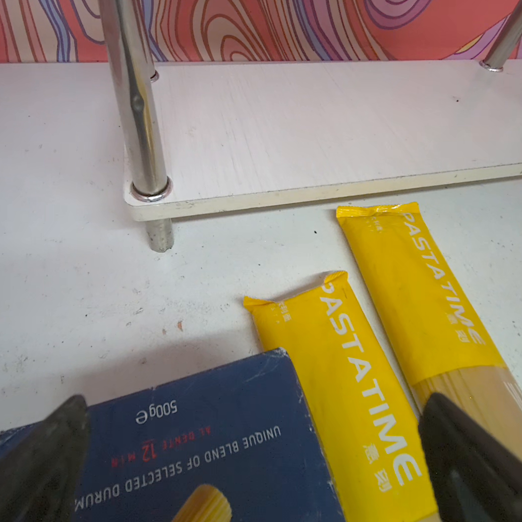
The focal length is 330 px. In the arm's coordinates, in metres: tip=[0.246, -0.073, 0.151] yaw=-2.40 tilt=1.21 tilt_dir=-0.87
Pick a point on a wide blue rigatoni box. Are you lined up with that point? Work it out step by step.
Wide blue rigatoni box: pixel (205, 450)
Spot straight below the gripper: (233, 467)
Error right in the picture ≈ -0.012 m
Error up in the picture ≈ 0.006 m
Picture right, in the arm's axes = (cos(yaw), sin(yaw)) = (cos(-2.40), sin(-2.40)) = (-0.737, -0.675)
Picture up, in the arm's axes = (-sin(yaw), cos(yaw)) = (0.675, -0.737)
Move = error right · picture right + error up · picture up = -0.012 · (-0.737, -0.675) + 0.006 · (0.675, -0.737) = (0.013, 0.004) m
Goal = tip + move = (0.246, -0.073) + (0.013, 0.004) = (0.259, -0.069) m
Length of the move = √(0.013² + 0.004²) = 0.014 m
Lined up (within 0.02 m)? 0.014 < 0.02, so yes
